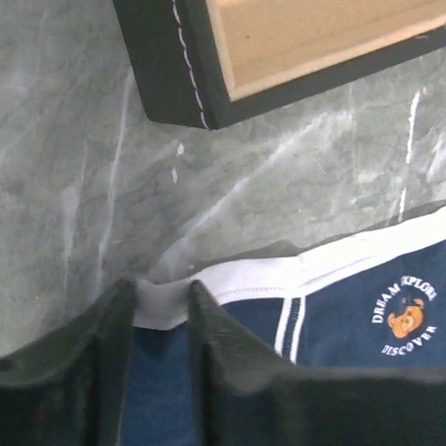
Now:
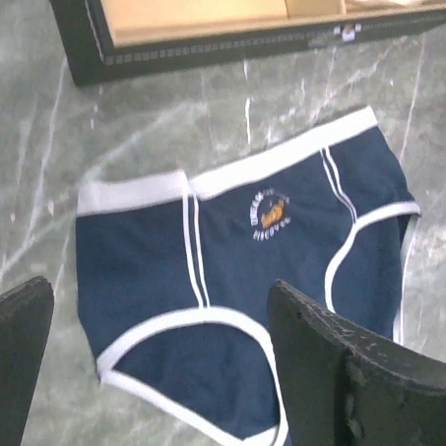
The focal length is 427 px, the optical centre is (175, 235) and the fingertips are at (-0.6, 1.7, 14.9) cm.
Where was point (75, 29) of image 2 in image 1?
[155, 50]
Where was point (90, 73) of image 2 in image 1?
[176, 116]
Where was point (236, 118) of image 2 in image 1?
[395, 127]
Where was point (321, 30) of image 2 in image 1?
out of view
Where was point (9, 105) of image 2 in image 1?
[42, 170]
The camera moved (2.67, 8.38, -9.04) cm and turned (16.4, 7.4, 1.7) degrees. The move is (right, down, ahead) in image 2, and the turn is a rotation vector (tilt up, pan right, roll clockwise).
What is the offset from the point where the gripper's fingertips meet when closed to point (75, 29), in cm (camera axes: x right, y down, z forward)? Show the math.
In image 1: (155, 50)
Lens distortion: small
Corrected for the turn = (155, 50) rotated by (-16.4, -7.4, -1.7) degrees = (99, 182)
Disparity in y = 182 - 29 = 153 px
Pixels from centre = 182 - 235 = -53 px
Depth = (focal length * move down - pixels from centre * move ahead) / disparity = (427 * 8.38 - (-53) * (-9.04)) / 153 = (3578.26 - 479.12) / 153 = 3099.14 / 153 = 20.3 cm
Right of the camera = (x - centre x) * depth / focal length = (75 - 175) * 20.3 / 427 = -4.8 cm
Down from the camera = (y - centre y) * depth / focal length = (29 - 235) * 20.3 / 427 = -9.8 cm
Offset = (right, down, depth) - fingertips = (-4.8, -9.8, 20.3) - (-0.6, 1.7, 14.9) = (-4.2, -11.5, 5.4) cm
Between the fingers? no
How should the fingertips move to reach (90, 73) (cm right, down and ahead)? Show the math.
In image 1: (176, 116)
Lens distortion: small
Corrected for the turn = (176, 116) rotated by (-16.4, -7.4, -1.7) degrees = (120, 242)
Disparity in y = 242 - 73 = 169 px
Pixels from centre = 242 - 235 = 7 px
Depth = (focal length * move down - pixels from centre * move ahead) / disparity = (427 * 8.38 - 7 * (-9.04)) / 169 = (3578.26 - (-63.28)) / 169 = 3641.54 / 169 = 21.5 cm
Right of the camera = (x - centre x) * depth / focal length = (90 - 175) * 21.5 / 427 = -4.3 cm
Down from the camera = (y - centre y) * depth / focal length = (73 - 235) * 21.5 / 427 = -8.2 cm
Offset = (right, down, depth) - fingertips = (-4.3, -8.2, 21.5) - (-0.6, 1.7, 14.9) = (-3.7, -9.9, 6.6) cm
Between the fingers? no
